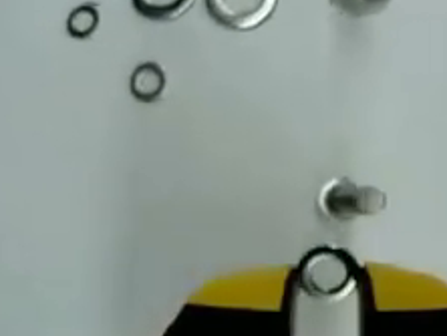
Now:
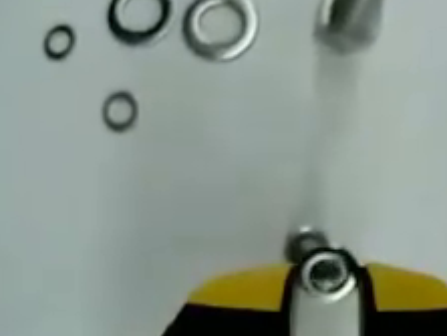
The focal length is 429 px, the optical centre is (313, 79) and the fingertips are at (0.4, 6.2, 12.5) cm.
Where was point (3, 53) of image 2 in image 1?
[23, 38]
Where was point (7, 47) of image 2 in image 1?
[27, 32]
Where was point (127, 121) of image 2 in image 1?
[154, 91]
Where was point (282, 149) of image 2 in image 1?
[304, 118]
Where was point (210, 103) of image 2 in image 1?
[233, 73]
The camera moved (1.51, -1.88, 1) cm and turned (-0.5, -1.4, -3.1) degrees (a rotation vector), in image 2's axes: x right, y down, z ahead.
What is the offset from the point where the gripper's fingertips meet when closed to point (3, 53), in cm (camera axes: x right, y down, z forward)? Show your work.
In image 1: (23, 38)
Lens distortion: too large to triangulate
Estimated depth ≈ 18.0 cm
Right of the camera ≈ -16.2 cm
Down from the camera ≈ -1.4 cm
Offset = (right, down, depth) - fingertips = (-16.2, -1.4, 18.0) - (0.4, 6.2, 12.5) = (-16.6, -7.6, 5.5) cm
Would closing now pinch that exact spot? no
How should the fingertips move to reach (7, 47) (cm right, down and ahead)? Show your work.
In image 1: (27, 32)
Lens distortion: too large to triangulate
Estimated depth ≈ 18.1 cm
Right of the camera ≈ -15.9 cm
Down from the camera ≈ -1.7 cm
Offset = (right, down, depth) - fingertips = (-15.9, -1.7, 18.1) - (0.4, 6.2, 12.5) = (-16.3, -7.9, 5.6) cm
Would closing now pinch that exact spot? no
